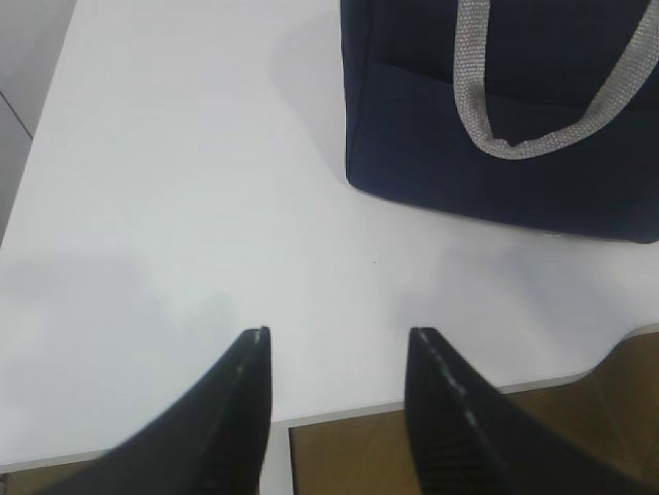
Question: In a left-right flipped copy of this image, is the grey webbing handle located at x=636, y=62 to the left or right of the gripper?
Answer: left

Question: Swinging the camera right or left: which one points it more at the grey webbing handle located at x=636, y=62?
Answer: right

